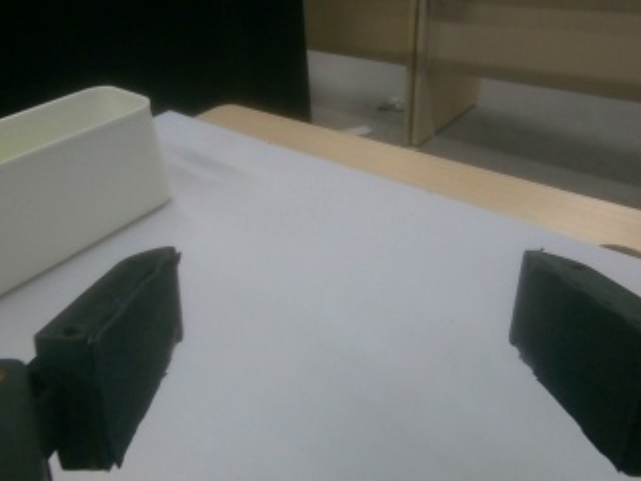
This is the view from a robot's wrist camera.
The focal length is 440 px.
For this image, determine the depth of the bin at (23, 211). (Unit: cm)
30.8 centimetres
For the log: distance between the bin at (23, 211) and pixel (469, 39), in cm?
156.6 centimetres
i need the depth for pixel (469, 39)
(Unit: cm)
151.7 centimetres
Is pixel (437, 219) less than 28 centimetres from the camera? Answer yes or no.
No
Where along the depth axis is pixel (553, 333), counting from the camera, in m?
0.086 metres
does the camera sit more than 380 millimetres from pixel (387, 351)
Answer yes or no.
No
